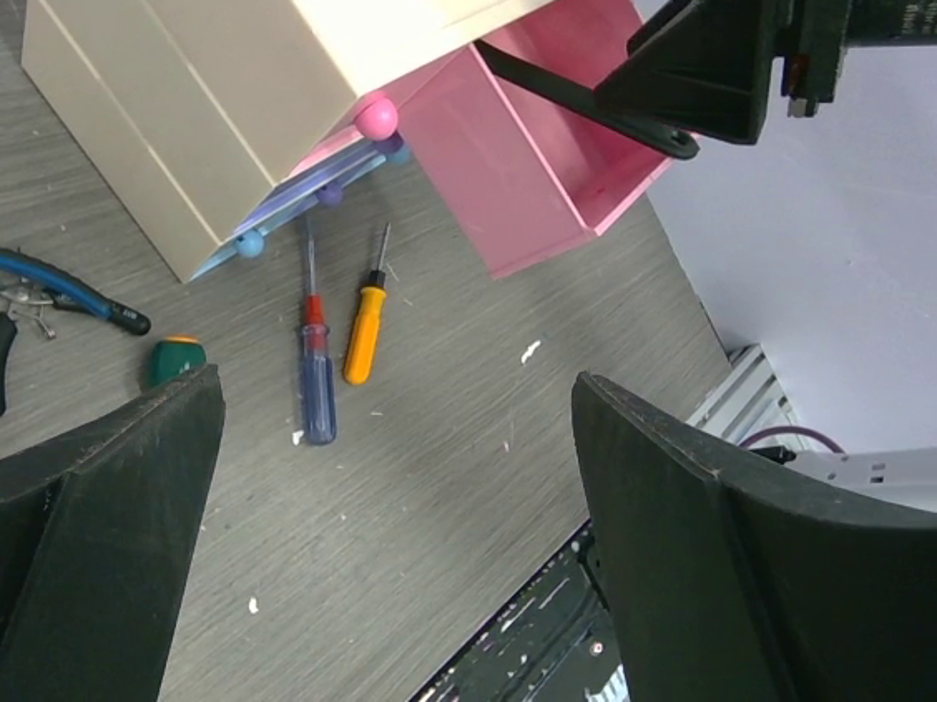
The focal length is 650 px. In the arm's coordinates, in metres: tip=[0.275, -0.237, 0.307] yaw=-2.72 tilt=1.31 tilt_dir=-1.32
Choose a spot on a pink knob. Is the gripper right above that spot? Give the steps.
Pink knob: pixel (377, 121)
Spot straight below the gripper: (133, 489)
Gap right in the image ≈ 0.038 m
Gap up in the image ≈ 0.140 m
Image right, in the arm's axes = (cos(yaw), sin(yaw)) = (cos(-2.72), sin(-2.72)) = (-0.912, -0.409)
Image up, in the arm's axes = (-sin(yaw), cos(yaw)) = (0.409, -0.912)
Move = gap right × image right + gap up × image up = 0.038 × (-0.912, -0.409) + 0.140 × (0.409, -0.912) = (0.023, -0.143) m
New position = tip + move = (0.275, -0.237) + (0.023, -0.143) = (0.298, -0.380) m
Distance to move = √(0.023² + (-0.143)²) = 0.145 m
Lined up (within 0.02 m)? 0.145 ≥ 0.02, so no
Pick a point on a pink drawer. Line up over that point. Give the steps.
Pink drawer: pixel (532, 178)
Spot straight below the gripper: (133, 489)
Gap right in the image ≈ 0.111 m
Gap up in the image ≈ 0.128 m
Image right, in the arm's axes = (cos(yaw), sin(yaw)) = (cos(-2.72), sin(-2.72)) = (-0.912, -0.409)
Image up, in the arm's axes = (-sin(yaw), cos(yaw)) = (0.409, -0.912)
Move = gap right × image right + gap up × image up = 0.111 × (-0.912, -0.409) + 0.128 × (0.409, -0.912) = (-0.049, -0.162) m
New position = tip + move = (0.275, -0.237) + (-0.049, -0.162) = (0.226, -0.399) m
Distance to move = √((-0.049)² + (-0.162)²) = 0.169 m
Lined up before moving (within 0.02 m)? 0.169 ≥ 0.02, so no
